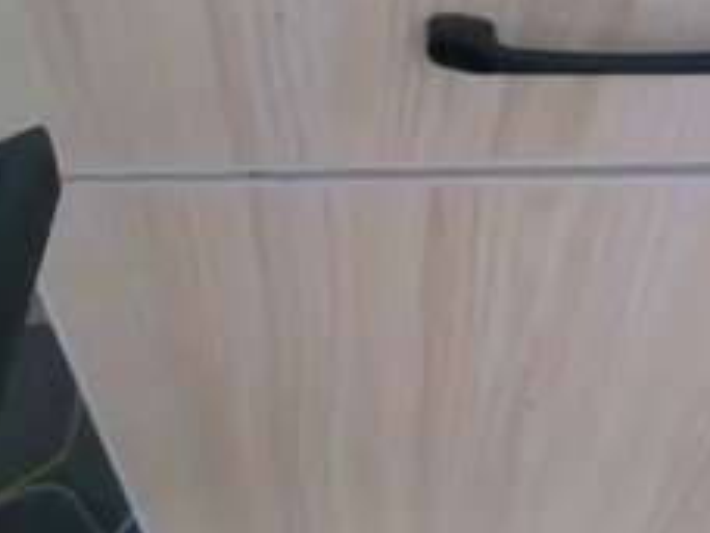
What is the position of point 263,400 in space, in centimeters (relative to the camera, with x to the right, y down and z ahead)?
(-4.8, 7.0, 54.4)

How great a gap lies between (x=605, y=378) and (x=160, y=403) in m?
0.232

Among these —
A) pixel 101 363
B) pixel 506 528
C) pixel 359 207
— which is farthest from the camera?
pixel 506 528

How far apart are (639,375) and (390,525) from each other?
21.0 centimetres

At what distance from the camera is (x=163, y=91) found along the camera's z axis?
13.96 inches

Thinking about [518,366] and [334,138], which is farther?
[518,366]

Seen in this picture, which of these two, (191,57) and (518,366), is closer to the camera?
(191,57)

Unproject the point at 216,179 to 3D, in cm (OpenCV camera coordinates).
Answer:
(-5.4, -3.4, 39.8)

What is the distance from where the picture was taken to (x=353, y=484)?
613 mm

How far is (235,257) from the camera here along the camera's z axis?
443mm

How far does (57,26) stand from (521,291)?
244 mm

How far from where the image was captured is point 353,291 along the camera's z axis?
1.547 ft

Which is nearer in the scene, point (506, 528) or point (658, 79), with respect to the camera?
point (658, 79)

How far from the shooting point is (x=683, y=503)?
64.2cm

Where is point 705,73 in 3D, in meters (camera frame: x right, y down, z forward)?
(0.117, -0.064, 0.335)

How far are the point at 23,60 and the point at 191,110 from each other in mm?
59

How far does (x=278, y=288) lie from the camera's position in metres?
0.466

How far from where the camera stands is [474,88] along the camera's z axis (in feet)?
1.179

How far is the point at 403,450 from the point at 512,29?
31.2 cm

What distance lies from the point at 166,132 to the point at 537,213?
157 mm

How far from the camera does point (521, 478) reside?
0.614 m

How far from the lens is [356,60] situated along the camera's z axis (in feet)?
1.131

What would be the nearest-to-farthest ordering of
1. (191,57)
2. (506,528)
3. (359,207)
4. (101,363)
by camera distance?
(191,57)
(359,207)
(101,363)
(506,528)
